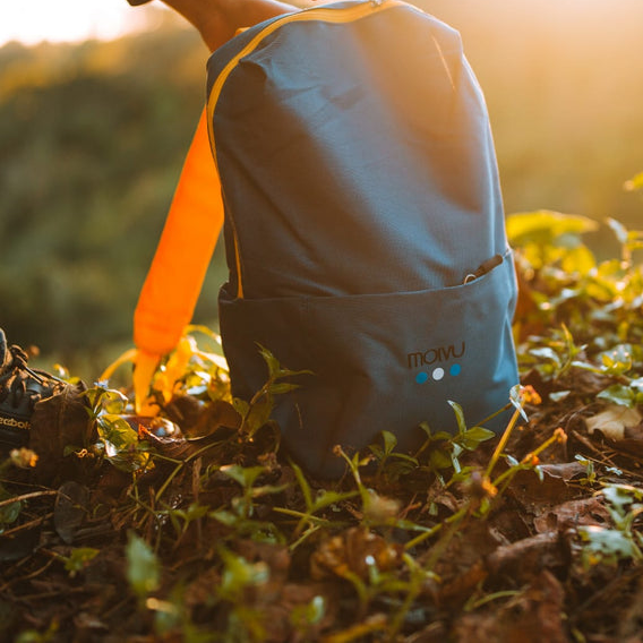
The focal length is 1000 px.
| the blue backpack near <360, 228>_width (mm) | 196 |
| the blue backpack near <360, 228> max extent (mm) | 318 |
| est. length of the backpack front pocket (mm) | 200 |
